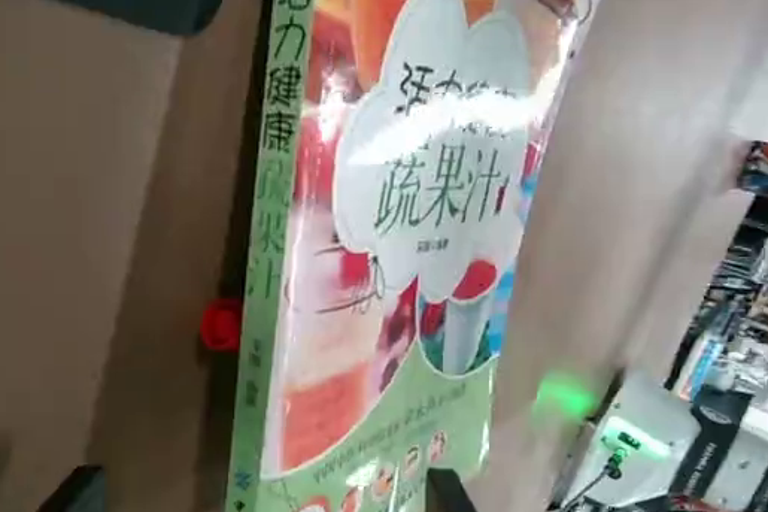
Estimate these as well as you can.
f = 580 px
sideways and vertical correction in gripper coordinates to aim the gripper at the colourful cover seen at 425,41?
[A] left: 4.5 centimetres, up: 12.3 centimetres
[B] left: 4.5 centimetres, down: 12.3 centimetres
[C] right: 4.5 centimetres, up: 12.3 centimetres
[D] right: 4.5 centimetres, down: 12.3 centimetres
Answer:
[C]
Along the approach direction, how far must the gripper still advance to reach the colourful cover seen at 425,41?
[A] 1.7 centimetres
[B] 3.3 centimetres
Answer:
[B]
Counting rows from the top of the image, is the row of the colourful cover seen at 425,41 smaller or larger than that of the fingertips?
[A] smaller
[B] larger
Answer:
[A]
